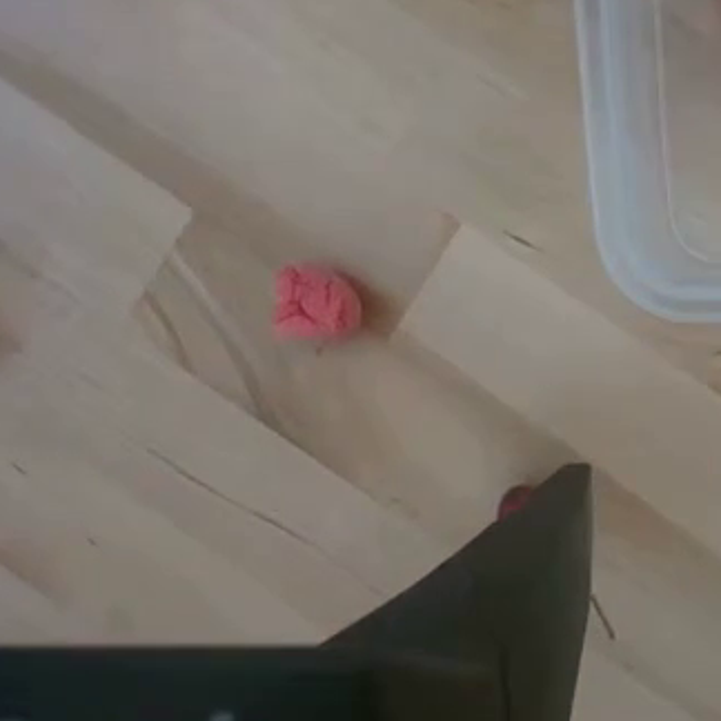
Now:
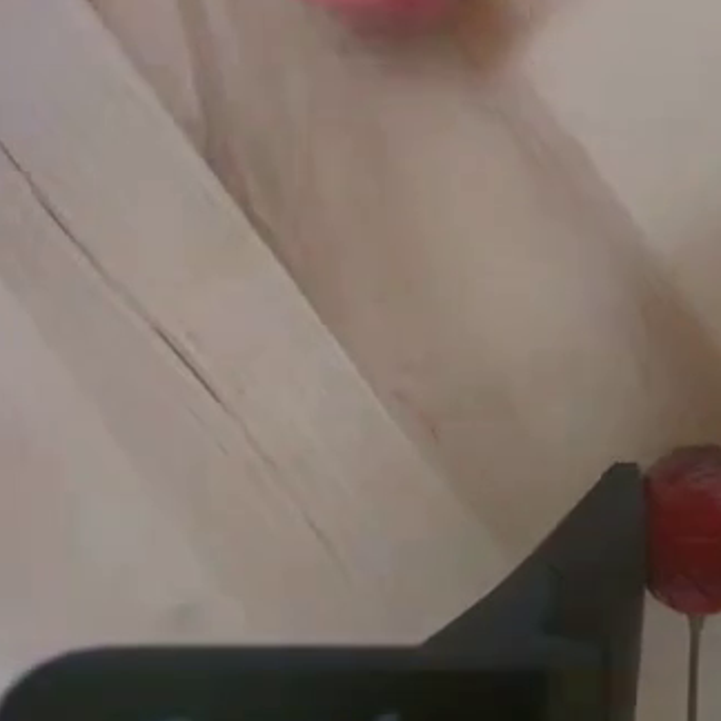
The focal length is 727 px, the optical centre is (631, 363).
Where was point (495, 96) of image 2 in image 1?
[396, 346]
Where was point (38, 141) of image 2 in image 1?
[167, 440]
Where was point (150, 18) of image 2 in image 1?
[213, 362]
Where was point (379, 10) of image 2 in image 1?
[336, 333]
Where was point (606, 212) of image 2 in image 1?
[464, 381]
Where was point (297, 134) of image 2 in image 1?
[305, 393]
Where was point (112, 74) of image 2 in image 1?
[200, 394]
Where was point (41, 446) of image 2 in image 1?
[206, 601]
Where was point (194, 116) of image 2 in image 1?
[249, 401]
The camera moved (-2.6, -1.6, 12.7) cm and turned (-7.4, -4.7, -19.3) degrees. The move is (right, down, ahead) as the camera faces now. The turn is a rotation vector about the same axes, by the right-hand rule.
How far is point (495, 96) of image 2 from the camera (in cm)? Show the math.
In image 1: (396, 346)
Lens distortion: small
Corrected for the turn = (396, 346) rotated by (7.4, 4.7, 19.3) degrees = (490, 187)
Disparity in y = 187 − 96 = 91 px
Pixels from centre = 187 − 363 = -176 px
Depth = (focal length × move down − pixels from centre × move ahead) / disparity = (727 × (-1.6) − (-176) × 12.7) / 91 = (-1163.2 − (-2235.2)) / 91 = 1072 / 91 = 11.8 cm
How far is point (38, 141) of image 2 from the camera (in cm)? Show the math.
In image 1: (167, 440)
Lens distortion: too large to triangulate
Depth ≈ 13.0 cm
